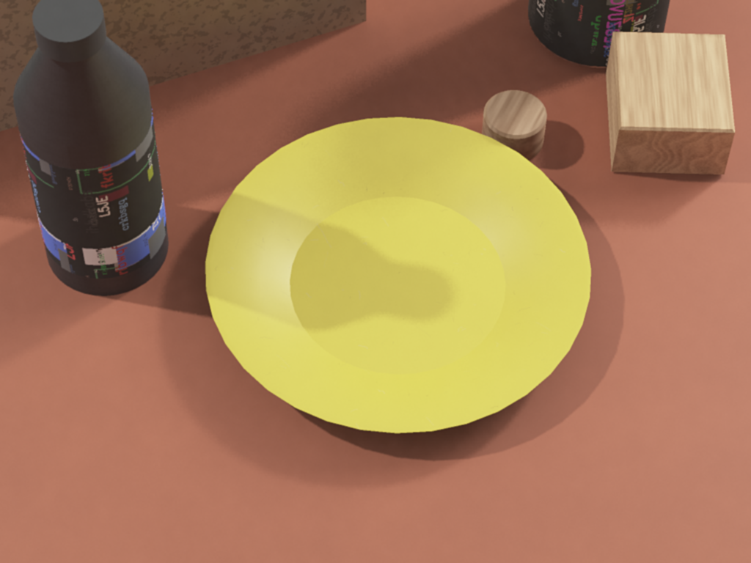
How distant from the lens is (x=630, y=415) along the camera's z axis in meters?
0.92

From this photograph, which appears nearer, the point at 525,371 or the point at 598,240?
the point at 525,371

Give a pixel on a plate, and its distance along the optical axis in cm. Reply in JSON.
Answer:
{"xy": [397, 275], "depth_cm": 95.5}

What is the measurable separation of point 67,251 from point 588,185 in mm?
265

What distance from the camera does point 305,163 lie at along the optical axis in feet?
3.21

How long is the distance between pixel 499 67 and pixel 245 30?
13.5cm

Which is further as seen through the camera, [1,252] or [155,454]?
[1,252]

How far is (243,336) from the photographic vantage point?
3.017 ft

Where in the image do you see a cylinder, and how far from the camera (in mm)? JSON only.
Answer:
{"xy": [515, 122], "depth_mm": 987}

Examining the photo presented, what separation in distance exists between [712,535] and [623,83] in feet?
0.78

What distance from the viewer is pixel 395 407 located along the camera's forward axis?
90.1 centimetres

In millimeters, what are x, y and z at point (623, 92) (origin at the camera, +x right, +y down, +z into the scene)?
(124, -95, 981)

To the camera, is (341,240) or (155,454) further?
(341,240)

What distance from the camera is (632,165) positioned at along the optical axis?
0.99 metres

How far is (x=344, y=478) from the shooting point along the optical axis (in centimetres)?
89.5

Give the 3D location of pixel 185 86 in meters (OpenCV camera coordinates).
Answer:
(-0.099, -0.102, 1.027)

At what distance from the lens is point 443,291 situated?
95.0 centimetres

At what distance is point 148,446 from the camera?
0.90 metres

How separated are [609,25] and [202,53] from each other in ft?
0.69
